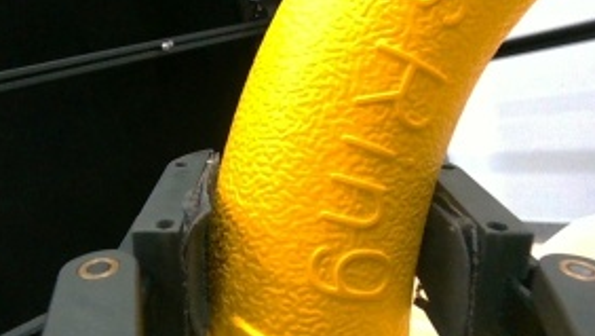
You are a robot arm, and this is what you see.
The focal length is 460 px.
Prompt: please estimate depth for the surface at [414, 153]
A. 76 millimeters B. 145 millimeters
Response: A

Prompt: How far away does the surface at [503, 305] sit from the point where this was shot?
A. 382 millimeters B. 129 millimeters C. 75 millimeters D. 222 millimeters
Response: C

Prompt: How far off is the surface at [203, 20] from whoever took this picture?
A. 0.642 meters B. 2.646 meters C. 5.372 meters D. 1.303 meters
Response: D

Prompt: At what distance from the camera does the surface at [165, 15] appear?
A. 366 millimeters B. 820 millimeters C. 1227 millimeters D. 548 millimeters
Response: C

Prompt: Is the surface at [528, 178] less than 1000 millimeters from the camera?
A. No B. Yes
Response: A

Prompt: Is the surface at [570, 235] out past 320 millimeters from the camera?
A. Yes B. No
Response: B

